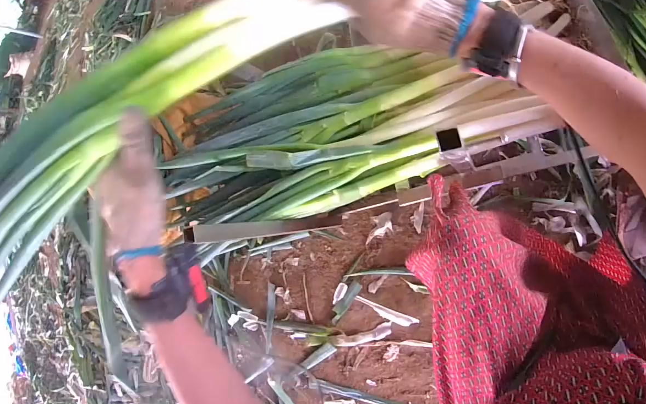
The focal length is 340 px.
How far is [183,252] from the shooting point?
32.4 cm

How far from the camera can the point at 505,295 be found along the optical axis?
14.42 inches

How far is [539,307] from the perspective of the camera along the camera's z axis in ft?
1.209

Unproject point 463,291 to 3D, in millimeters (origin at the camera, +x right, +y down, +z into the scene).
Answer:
(170, 111, 378)

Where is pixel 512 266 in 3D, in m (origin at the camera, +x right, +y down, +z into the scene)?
(0.247, 0.086, 0.389)

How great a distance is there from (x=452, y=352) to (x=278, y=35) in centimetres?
42.7

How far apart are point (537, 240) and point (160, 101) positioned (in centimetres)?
66.4

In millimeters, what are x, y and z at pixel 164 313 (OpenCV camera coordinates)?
(-139, 96, 260)

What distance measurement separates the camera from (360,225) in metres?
0.946

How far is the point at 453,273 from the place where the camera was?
1.261 feet

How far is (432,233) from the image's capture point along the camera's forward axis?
16.43 inches

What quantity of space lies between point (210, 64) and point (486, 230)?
35.6 cm

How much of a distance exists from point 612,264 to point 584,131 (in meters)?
0.467

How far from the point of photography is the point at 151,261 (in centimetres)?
25.6

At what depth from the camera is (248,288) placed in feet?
3.788

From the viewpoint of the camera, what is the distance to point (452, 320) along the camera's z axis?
0.392m
